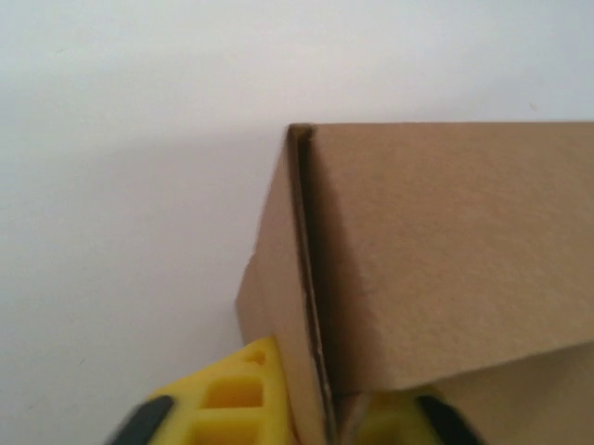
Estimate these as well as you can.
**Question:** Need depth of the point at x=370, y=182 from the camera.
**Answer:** Close to 7.0 cm.

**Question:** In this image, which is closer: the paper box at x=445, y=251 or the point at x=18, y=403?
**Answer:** The paper box at x=445, y=251, by the look of it.

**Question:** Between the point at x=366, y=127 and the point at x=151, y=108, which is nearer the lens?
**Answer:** I'd say the point at x=366, y=127.

